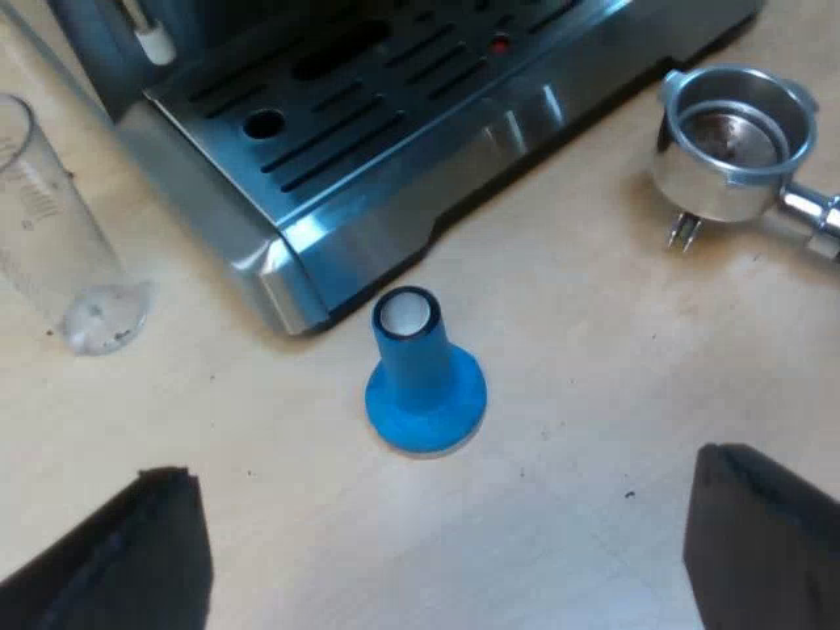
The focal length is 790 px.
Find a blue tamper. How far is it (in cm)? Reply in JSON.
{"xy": [421, 381], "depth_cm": 29.7}
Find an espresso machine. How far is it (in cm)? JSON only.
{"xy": [395, 130], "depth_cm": 35.0}
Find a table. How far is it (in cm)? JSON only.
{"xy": [591, 394], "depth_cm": 33.3}
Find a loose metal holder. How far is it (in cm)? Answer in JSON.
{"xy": [735, 137], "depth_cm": 34.1}
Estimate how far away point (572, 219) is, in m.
0.385
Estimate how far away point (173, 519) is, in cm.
10.3
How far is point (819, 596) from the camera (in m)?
0.085
